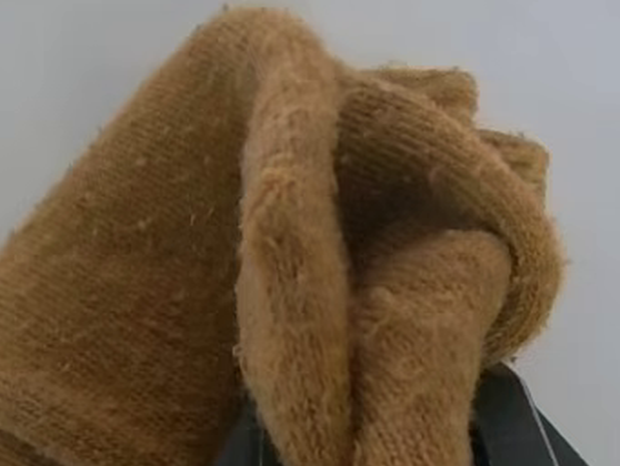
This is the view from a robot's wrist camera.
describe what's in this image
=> A close-up of a bunched, folded piece of brown-mustard knit fabric against a plain pale background, with dark gripper parts at the bottom edge.
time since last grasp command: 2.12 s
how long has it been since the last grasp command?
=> It's been 2.12 s since the last grasp command.
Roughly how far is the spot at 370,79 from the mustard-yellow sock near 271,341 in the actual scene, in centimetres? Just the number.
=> 3.4
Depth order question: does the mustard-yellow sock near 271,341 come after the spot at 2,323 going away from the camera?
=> No.
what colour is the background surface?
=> It's a pale bluish grey.
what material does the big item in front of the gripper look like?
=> Fuzzy knitted fabric
